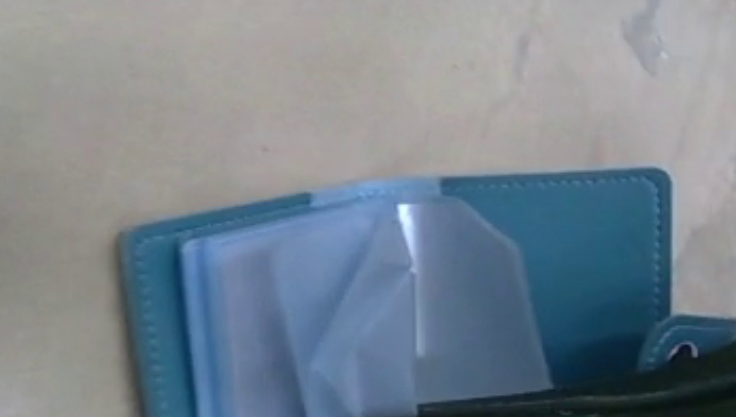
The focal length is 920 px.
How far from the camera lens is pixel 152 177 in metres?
0.205

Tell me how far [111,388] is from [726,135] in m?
0.327

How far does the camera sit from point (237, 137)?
223 mm

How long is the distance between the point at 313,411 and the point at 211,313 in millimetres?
40

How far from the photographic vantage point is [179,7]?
21.0 cm

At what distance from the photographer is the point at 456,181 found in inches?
10.99

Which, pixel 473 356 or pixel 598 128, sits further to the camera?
pixel 598 128

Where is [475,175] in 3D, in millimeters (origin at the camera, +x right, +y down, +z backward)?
(33, -9, -292)

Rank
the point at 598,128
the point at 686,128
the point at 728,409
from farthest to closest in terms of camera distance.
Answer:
the point at 686,128
the point at 598,128
the point at 728,409

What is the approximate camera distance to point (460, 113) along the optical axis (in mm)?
287

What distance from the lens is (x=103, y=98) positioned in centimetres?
19.6

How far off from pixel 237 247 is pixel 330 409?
1.86 inches

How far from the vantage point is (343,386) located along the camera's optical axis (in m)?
0.226

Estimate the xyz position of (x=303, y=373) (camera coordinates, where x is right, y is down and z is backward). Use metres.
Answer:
(-0.017, 0.042, -0.229)

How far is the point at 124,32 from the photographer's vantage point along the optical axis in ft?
0.655

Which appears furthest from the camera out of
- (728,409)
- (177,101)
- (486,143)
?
(486,143)

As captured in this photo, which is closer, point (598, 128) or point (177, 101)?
point (177, 101)

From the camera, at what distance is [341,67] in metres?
0.248

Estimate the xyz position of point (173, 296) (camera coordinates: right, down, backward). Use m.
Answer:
(-0.044, 0.020, -0.202)

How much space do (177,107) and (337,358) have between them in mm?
73

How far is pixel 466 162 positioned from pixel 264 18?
8.9 centimetres

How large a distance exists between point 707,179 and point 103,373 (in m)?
0.308

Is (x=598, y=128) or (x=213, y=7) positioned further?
(x=598, y=128)
